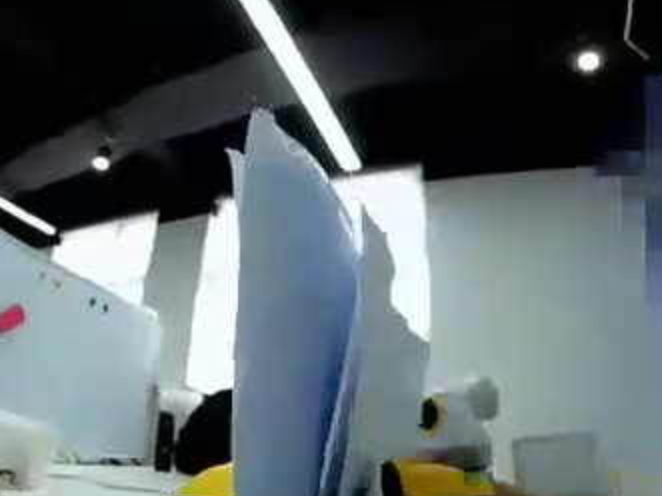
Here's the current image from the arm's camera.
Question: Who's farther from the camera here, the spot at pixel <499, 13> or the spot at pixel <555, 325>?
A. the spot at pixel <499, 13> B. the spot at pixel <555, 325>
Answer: B

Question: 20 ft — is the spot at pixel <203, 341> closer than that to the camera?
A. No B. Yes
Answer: B

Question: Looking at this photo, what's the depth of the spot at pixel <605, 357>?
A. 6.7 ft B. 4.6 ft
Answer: A

